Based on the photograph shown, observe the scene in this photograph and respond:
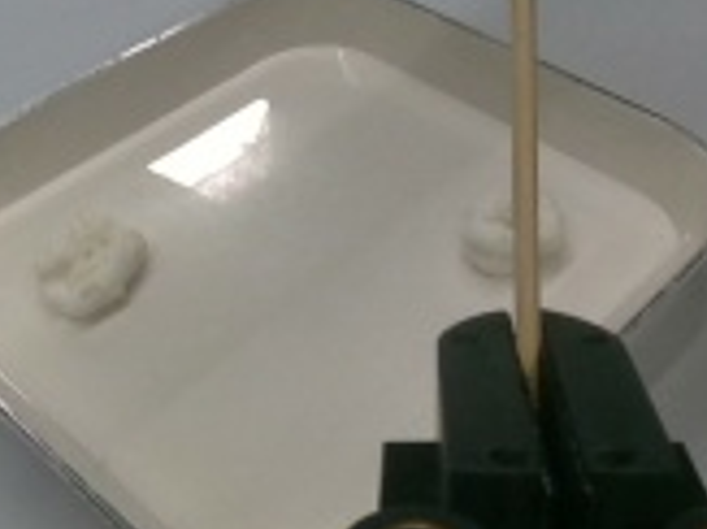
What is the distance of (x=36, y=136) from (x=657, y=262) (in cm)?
15.2

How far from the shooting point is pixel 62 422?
190 mm

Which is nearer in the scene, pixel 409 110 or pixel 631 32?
pixel 409 110

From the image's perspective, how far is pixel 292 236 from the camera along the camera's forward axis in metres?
0.225

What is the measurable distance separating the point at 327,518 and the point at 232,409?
0.106 ft

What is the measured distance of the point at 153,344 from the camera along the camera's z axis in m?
0.204

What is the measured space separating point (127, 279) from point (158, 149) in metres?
0.052

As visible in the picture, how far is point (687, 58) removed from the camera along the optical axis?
0.272 m

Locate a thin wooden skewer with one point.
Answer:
(518, 145)

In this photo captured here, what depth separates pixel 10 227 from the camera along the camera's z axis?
23.3cm

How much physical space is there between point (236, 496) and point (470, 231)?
77mm

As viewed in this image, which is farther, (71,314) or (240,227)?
(240,227)

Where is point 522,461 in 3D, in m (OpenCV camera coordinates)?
(0.013, 0.016, 0.072)

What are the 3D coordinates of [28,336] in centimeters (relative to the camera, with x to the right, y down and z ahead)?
(-6.9, 1.6, 20.7)

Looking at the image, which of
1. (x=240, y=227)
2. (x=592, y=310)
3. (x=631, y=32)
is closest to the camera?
(x=592, y=310)

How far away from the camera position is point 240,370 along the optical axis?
19.7 centimetres

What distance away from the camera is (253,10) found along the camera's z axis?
271mm

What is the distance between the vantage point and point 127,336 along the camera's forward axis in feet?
0.674
